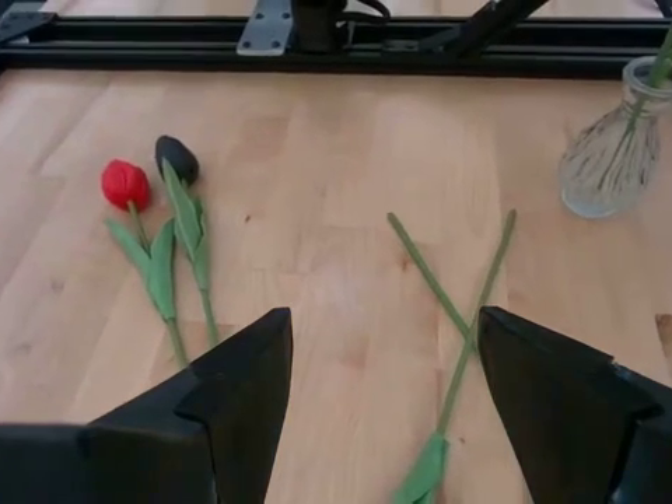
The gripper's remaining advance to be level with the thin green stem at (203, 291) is 20.7 centimetres.
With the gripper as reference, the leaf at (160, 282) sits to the left.
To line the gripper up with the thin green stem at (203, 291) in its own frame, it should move 11.3 centimetres to the left and 8.2 centimetres down.
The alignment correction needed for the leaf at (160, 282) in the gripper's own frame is 14.4 centimetres to the left and 7.5 centimetres down.
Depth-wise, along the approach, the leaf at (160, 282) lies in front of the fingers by 20.7 centimetres.
